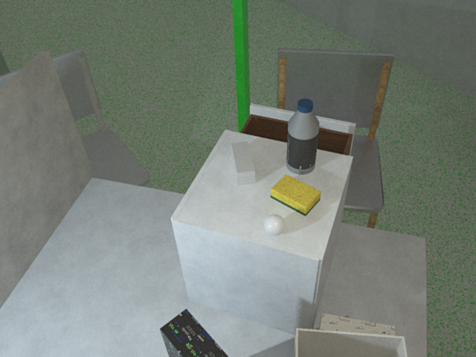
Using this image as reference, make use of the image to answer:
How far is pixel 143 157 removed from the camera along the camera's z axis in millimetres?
2599

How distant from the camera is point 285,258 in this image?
856 millimetres

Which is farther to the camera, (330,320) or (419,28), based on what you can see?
(419,28)

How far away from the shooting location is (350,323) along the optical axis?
3.160 ft

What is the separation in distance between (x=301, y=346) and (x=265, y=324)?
15.5cm

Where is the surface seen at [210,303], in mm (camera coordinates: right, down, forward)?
(-66, 297, 1093)

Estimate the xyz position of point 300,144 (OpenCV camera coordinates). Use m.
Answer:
(0.125, -0.068, 0.922)

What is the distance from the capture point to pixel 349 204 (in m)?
1.68

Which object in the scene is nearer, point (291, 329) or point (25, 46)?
point (291, 329)

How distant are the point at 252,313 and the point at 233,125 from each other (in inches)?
72.15

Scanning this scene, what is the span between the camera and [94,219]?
1.32m

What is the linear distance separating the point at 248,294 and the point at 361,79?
1.08 m

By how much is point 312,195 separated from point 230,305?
1.122 feet

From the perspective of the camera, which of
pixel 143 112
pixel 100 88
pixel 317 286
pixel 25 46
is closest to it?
pixel 317 286

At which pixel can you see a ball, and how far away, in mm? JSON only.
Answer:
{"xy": [274, 224], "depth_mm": 842}

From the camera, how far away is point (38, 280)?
118.1 cm

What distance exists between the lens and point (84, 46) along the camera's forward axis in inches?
138.66

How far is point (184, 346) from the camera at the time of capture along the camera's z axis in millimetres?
738
